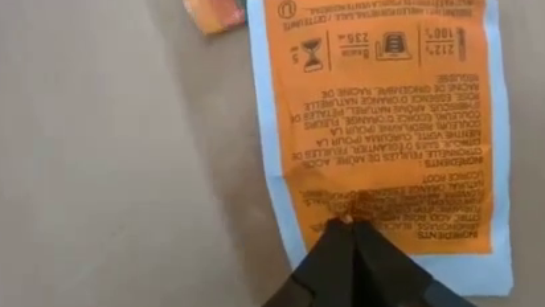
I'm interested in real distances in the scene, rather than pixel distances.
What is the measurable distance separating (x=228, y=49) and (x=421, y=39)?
0.140 feet

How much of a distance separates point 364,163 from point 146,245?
1.99 inches

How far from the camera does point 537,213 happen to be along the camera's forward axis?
9.1 centimetres

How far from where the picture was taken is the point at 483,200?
93 mm

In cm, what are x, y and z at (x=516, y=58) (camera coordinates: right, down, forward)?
(5.5, -2.1, 9.3)

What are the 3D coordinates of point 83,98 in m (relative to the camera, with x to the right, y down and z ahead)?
(-0.039, -0.011, 0.093)

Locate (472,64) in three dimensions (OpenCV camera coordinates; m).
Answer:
(0.045, -0.020, 0.093)

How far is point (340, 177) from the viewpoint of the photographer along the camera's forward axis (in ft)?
0.319

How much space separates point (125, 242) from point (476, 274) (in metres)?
0.079

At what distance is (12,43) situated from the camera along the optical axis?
0.094m

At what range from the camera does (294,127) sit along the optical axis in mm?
99

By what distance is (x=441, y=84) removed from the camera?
9.4 cm

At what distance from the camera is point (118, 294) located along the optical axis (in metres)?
0.090

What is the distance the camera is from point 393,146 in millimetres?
95

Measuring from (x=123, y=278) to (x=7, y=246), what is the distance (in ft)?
0.080

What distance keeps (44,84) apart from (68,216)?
0.028 meters

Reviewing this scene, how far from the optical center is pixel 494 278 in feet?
0.307

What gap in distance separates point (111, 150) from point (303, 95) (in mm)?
43
